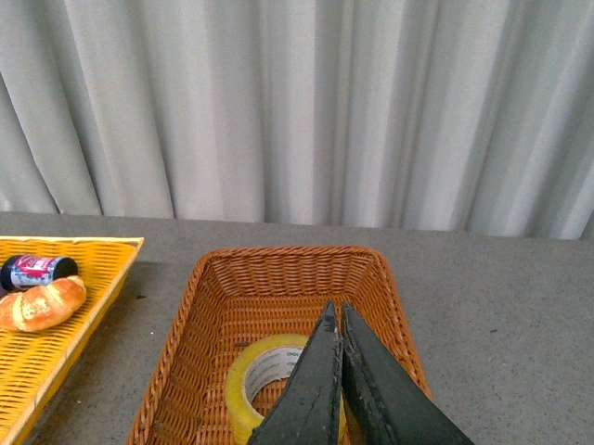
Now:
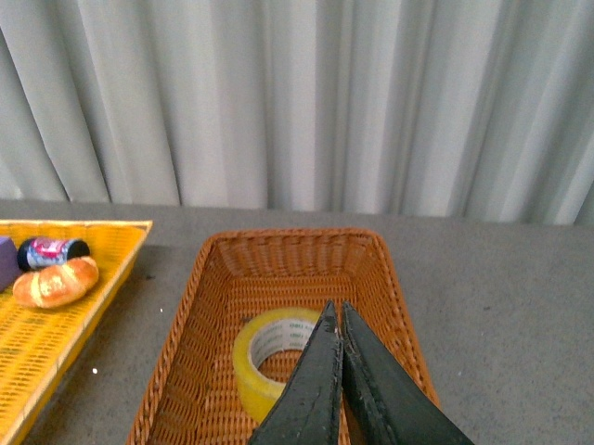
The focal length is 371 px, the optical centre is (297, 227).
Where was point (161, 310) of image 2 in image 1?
[151, 333]
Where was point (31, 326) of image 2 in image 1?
[12, 352]
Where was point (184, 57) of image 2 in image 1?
[178, 66]
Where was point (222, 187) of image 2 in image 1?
[217, 200]
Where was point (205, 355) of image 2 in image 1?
[197, 385]
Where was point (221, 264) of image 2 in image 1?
[215, 284]
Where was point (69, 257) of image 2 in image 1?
[55, 276]
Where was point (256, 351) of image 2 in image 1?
[251, 382]
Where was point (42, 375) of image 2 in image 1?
[22, 406]
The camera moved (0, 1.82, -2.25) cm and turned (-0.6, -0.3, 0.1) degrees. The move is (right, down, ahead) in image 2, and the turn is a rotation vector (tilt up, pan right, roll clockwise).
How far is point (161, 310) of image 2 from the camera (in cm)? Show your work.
Same point in image 1: (151, 333)
Lens distortion: small
With the camera's turn undone = (151, 333) rotated by (0.6, 0.3, -0.1) degrees = (154, 329)
Disparity in y = 329 − 310 = 19 px
Pixels from centre = 329 − 227 = 102 px
Depth = (focal length × move down − pixels from centre × move ahead) ÷ disparity = (371 × 1.82 − 102 × (-2.25)) ÷ 19 = (675.22 − (-229.5)) ÷ 19 = 904.72 ÷ 19 = 47.6 cm
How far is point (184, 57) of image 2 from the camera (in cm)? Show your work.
Same point in image 1: (178, 66)
Lens distortion: small
With the camera's turn undone = (178, 66) rotated by (0.6, 0.3, -0.1) degrees = (179, 62)
Disparity in x = 179 − 184 = -5 px, too small to triangulate
Depth ≈ 57.2 cm
